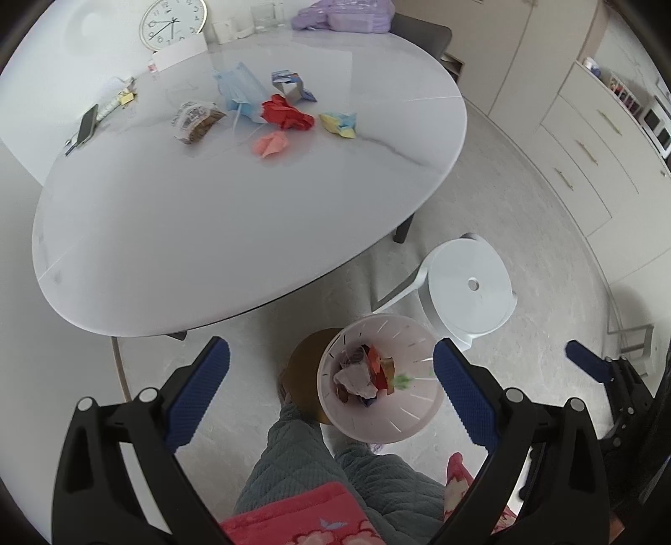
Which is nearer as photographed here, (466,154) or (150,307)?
(150,307)

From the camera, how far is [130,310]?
255 millimetres

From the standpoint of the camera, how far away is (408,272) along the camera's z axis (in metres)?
1.087

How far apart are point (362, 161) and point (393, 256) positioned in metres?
0.823

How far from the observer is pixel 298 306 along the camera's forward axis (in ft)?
3.389

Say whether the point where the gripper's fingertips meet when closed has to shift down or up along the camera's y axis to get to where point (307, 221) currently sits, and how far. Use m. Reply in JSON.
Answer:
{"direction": "up", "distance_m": 0.094}

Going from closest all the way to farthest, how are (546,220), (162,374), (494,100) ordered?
(162,374) < (546,220) < (494,100)

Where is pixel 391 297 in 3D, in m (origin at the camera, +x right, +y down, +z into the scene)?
(0.196, 0.078, 0.804)

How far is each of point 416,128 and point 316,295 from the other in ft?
2.590

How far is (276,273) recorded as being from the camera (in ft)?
0.889

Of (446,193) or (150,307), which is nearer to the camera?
(150,307)

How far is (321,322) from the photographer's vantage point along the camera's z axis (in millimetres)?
1011

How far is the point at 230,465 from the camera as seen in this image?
79.2 cm

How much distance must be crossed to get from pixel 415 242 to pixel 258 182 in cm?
95.4

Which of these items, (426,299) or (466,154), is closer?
(426,299)

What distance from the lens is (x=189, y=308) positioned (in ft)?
0.842

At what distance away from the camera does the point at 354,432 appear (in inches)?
16.20

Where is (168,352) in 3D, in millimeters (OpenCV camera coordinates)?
(-717, 353, 949)

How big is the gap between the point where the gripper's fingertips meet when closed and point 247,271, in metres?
0.171

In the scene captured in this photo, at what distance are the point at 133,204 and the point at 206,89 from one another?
334mm

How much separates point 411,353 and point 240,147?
54.2 centimetres

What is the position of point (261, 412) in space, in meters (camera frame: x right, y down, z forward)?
(-0.268, 0.547, 0.883)

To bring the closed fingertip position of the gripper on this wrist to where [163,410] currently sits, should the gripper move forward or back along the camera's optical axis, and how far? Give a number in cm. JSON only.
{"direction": "back", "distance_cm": 6.9}

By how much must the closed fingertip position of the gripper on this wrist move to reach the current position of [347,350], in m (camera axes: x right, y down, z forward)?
(0.044, 0.163, 0.507)

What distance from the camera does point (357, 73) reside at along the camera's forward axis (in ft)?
1.427

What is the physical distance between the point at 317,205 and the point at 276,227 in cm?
5.6

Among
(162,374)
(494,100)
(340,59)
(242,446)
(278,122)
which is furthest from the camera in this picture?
(494,100)
